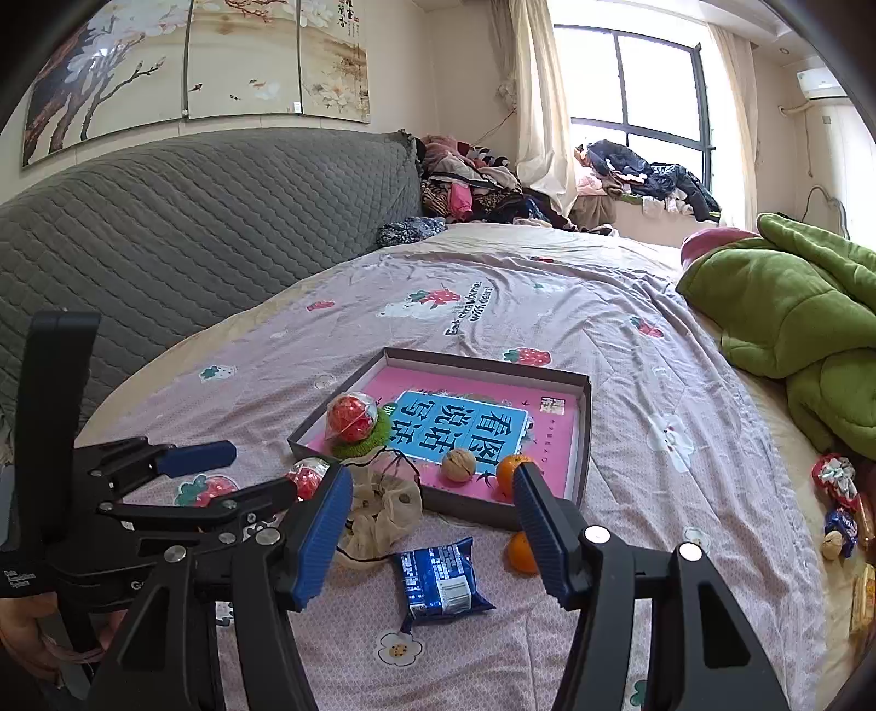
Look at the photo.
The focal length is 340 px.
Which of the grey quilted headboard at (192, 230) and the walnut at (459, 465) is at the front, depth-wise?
the walnut
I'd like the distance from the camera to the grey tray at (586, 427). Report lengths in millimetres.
336 millimetres
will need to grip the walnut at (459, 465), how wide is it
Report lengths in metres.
0.032 metres
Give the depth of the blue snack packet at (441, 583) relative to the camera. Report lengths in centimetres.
20.7 centimetres
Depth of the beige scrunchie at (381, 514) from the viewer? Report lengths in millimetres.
235 millimetres
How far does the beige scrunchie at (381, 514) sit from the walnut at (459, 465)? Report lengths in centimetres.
9.4 centimetres
